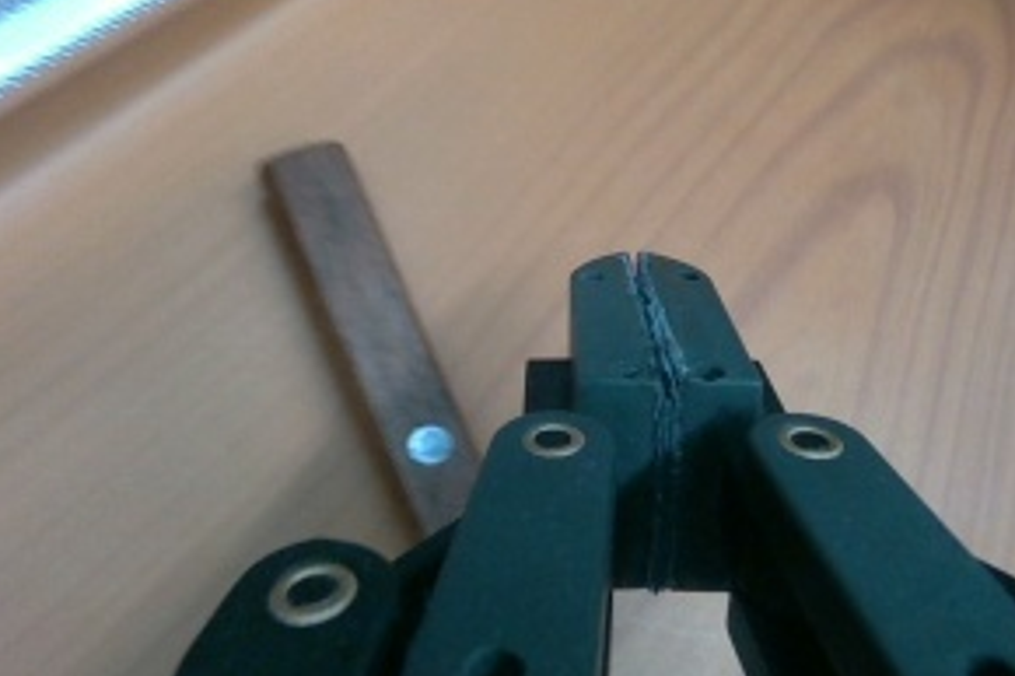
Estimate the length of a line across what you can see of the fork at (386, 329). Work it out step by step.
Actual span ≈ 1.4 cm
Edges: (341, 349), (418, 316)
Apparent span = sqrt((418 - 341)^2 + (349 - 316)^2) = 84 px
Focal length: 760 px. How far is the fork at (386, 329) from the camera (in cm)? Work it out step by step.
Depth = focal length * actual span / apparent span = 760 * 1.4 / 84 = 12.7 cm
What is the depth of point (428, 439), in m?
0.116
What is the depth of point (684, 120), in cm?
18.1
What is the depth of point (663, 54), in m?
0.190
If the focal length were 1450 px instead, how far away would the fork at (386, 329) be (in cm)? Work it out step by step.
Depth = focal length * actual span / apparent span = 1450 * 1.4 / 84 = 24.2 cm
